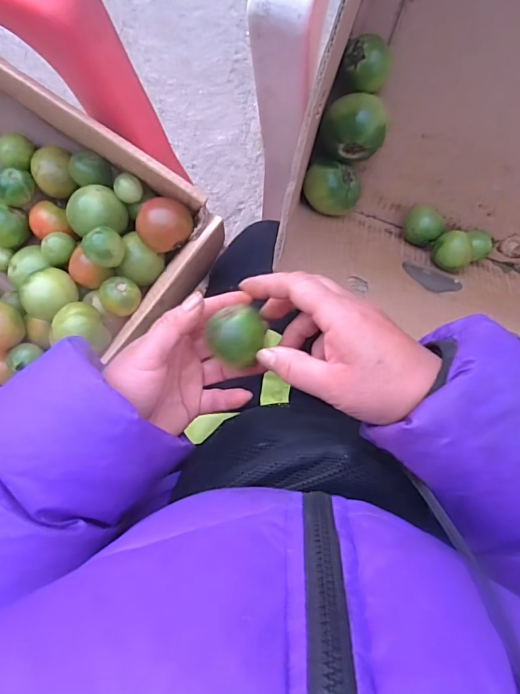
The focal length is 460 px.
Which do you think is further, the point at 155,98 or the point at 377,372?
the point at 155,98

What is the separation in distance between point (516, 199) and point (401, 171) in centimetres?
13.4

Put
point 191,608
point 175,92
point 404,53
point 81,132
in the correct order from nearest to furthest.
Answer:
point 191,608
point 81,132
point 404,53
point 175,92

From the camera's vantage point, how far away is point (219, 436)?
40.2 cm

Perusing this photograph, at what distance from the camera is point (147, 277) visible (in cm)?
47.6

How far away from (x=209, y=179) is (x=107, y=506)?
2.814 ft

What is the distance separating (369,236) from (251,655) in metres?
0.461

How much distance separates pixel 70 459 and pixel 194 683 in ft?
0.547

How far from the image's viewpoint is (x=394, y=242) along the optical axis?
20.99 inches

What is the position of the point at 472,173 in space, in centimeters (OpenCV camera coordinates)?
(24.3, -19.8, 52.1)

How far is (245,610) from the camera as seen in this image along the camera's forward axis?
0.162 m

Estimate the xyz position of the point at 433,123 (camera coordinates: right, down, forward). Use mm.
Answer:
(190, -245, 500)

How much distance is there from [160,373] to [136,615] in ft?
0.533

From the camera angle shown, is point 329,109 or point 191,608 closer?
point 191,608

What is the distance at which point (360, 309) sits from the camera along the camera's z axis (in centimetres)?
27.5

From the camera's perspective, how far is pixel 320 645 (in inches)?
5.95

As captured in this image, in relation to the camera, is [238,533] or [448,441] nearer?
[238,533]

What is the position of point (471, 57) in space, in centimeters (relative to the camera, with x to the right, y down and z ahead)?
(21.6, -29.6, 46.6)

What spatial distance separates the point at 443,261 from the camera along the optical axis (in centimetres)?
50.4

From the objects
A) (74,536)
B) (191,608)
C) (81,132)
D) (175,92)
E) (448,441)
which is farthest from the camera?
(175,92)

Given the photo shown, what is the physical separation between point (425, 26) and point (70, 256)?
1.387ft

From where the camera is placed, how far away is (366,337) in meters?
0.265

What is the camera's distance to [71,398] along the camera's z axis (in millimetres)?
270
